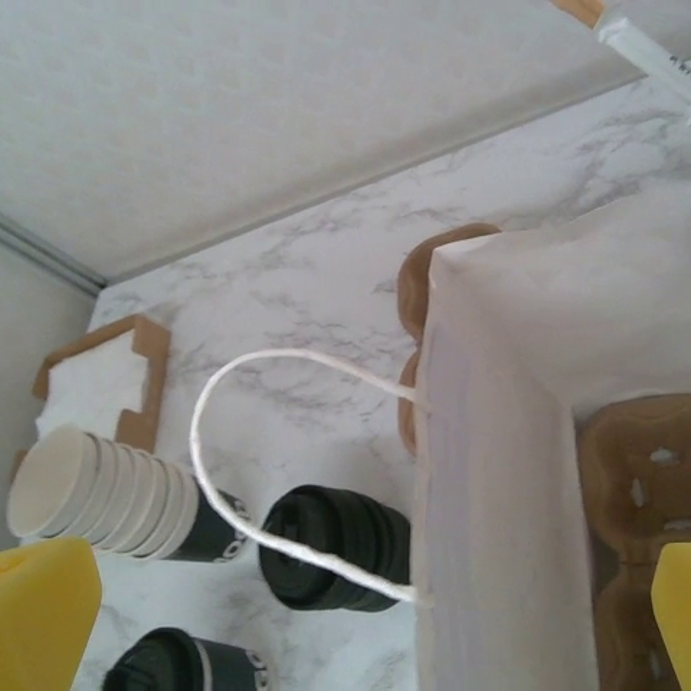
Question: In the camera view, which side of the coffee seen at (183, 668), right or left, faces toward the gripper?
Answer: right

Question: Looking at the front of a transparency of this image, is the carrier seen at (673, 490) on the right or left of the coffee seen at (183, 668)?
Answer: right

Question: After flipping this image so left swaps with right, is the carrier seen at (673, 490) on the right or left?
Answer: left

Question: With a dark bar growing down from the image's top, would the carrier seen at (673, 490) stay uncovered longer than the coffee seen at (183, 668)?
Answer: no

